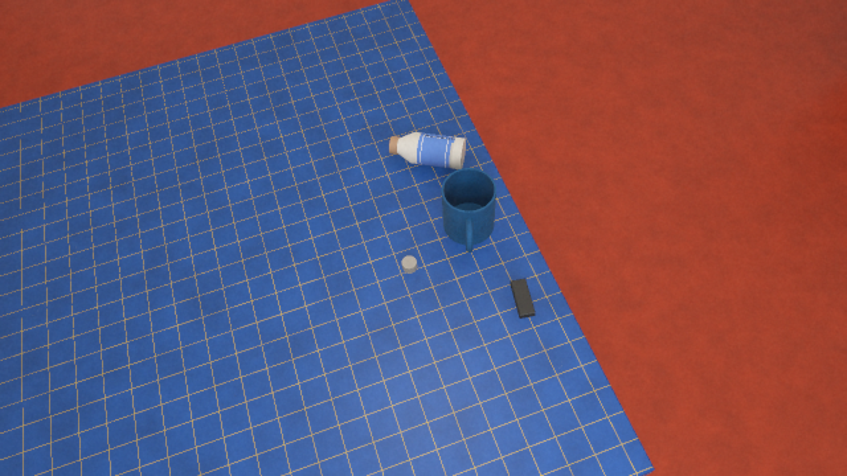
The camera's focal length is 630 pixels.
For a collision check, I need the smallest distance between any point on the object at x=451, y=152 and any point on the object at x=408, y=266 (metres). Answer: approx. 0.174 metres
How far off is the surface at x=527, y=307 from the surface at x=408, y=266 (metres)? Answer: approx. 0.188 metres
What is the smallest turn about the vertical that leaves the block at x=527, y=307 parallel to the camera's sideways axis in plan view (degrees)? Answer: approx. 80°
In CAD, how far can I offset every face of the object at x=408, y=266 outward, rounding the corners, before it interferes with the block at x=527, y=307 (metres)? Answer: approx. 0.144 metres
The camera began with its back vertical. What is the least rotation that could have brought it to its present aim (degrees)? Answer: approx. 58°
